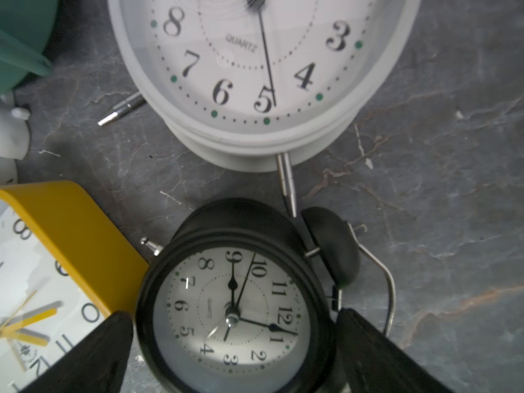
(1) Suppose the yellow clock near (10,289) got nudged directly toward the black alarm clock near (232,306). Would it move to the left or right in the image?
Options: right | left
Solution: right
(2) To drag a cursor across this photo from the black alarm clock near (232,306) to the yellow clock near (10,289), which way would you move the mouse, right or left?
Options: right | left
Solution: left
